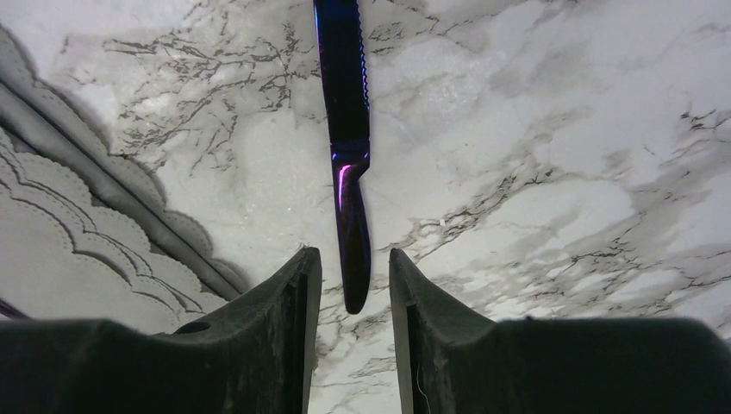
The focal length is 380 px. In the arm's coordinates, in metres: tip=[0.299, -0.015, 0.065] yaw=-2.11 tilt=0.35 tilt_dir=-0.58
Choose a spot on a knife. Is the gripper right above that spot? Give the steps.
Knife: pixel (351, 79)
Going straight down, the gripper lands at: (355, 196)
Offset right in the image ≈ -0.001 m
Offset up in the image ≈ 0.058 m
Image right, in the arm's axes = (cos(yaw), sin(yaw)) = (cos(-2.11), sin(-2.11)) = (-0.513, -0.858)
Image up, in the arm's axes = (-sin(yaw), cos(yaw)) = (0.858, -0.513)
Move = offset right * image right + offset up * image up = -0.001 * (-0.513, -0.858) + 0.058 * (0.858, -0.513) = (0.050, -0.029) m
Goal = tip + move = (0.299, -0.015) + (0.050, -0.029) = (0.349, -0.044) m
Distance to move = sqrt(0.050^2 + (-0.029)^2) = 0.058 m
Lined up (within 0.02 m)? 0.058 >= 0.02, so no
